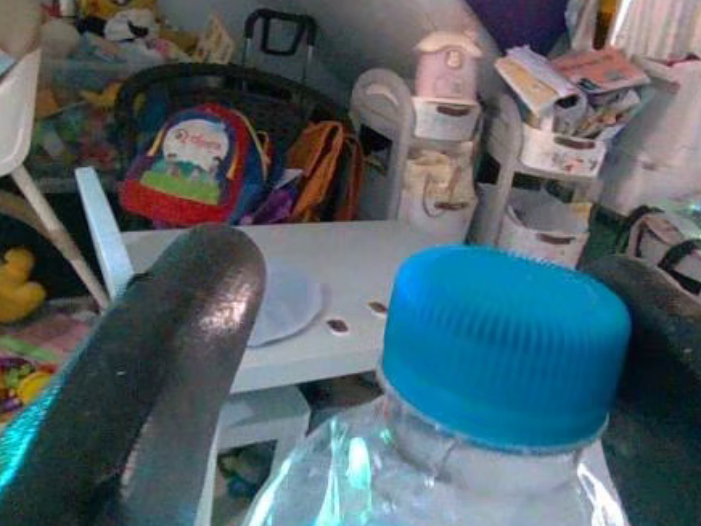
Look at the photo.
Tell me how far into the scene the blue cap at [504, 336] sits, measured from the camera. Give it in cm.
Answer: 7.9 cm.
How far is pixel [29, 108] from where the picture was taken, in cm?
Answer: 115.7 cm.
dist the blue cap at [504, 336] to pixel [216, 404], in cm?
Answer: 3.7 cm.
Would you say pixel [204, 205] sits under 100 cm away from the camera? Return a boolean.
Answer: False
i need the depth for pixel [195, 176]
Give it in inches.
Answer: 48.8 in.
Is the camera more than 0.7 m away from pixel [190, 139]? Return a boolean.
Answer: True
